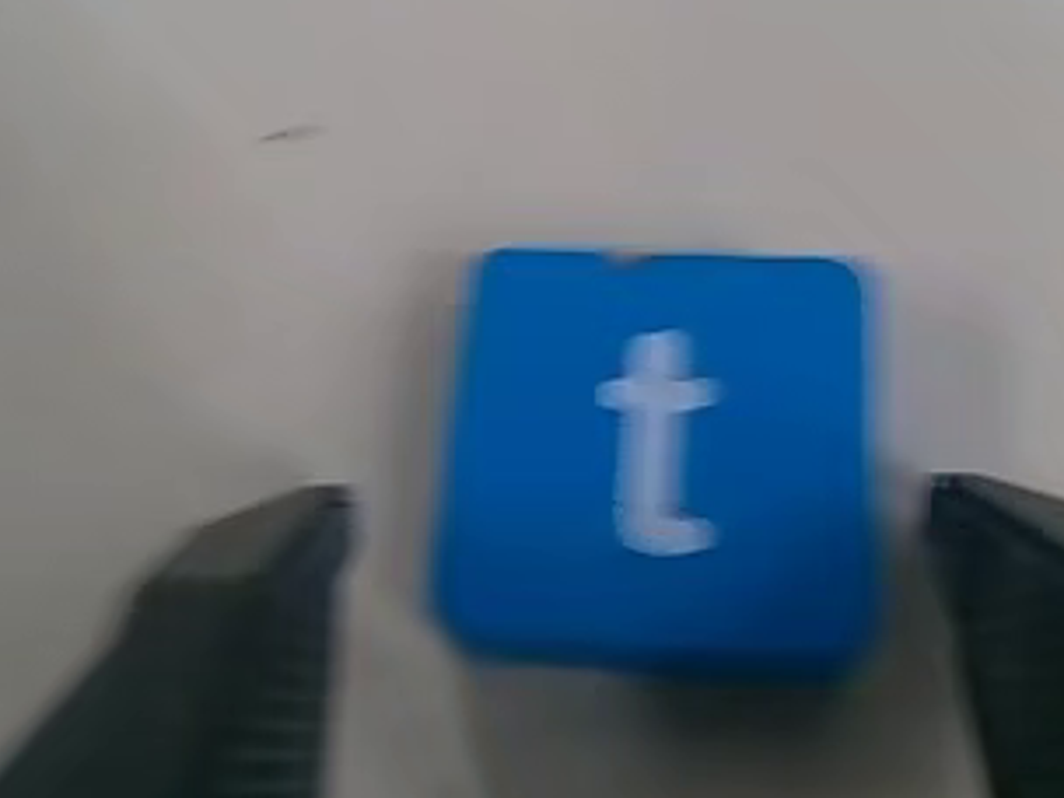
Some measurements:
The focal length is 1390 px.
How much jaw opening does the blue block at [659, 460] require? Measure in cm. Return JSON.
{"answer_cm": 3.6}
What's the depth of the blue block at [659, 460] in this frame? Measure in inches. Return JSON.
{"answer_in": 4.6}
